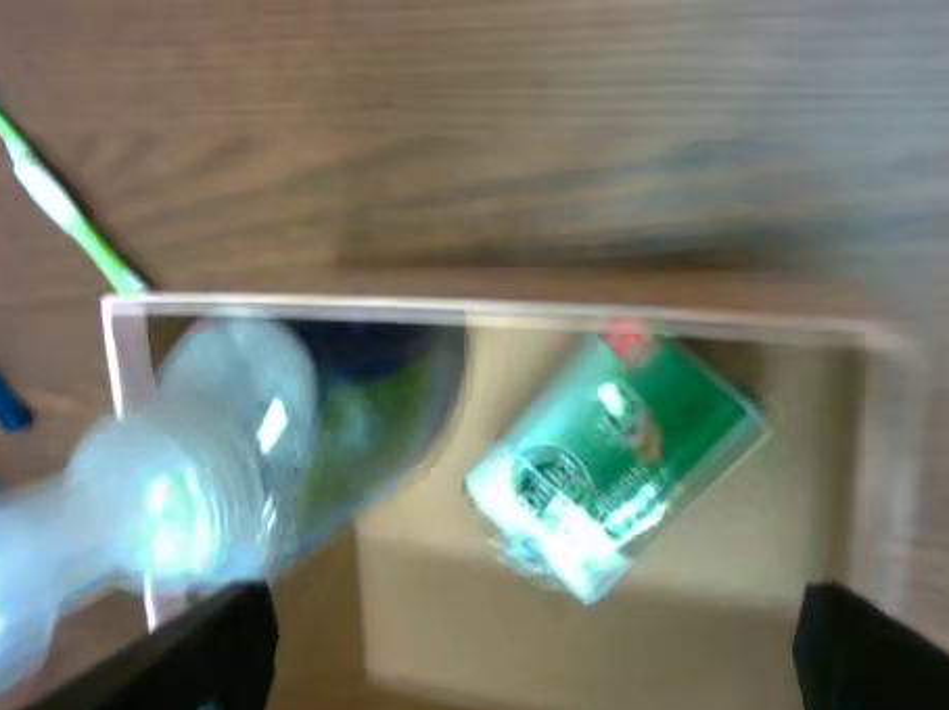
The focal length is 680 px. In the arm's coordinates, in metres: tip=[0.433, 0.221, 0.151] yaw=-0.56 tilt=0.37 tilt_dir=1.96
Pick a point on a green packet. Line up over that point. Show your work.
Green packet: pixel (640, 424)
Spot straight below the gripper: (649, 405)
Error right in the picture ≈ -0.002 m
Error up in the picture ≈ -0.006 m
Picture right, in the arm's axes = (cos(yaw), sin(yaw)) = (cos(-0.56), sin(-0.56)) = (0.847, -0.531)
Picture up, in the arm's axes = (-sin(yaw), cos(yaw)) = (0.531, 0.847)
Move = error right · picture right + error up · picture up = -0.002 · (0.847, -0.531) + (-0.006) · (0.531, 0.847) = (-0.005, -0.004) m
Goal = tip + move = (0.433, 0.221) + (-0.005, -0.004) = (0.428, 0.217) m
Length of the move = √((-0.005)² + (-0.004)²) = 0.006 m
Already lined up (within 0.02 m)? 0.006 < 0.02, so yes
